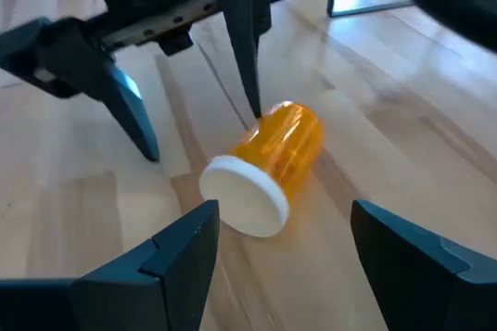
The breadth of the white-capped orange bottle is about 0.04 meters.
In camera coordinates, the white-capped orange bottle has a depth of 0.13 meters.
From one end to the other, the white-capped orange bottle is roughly 0.07 meters.
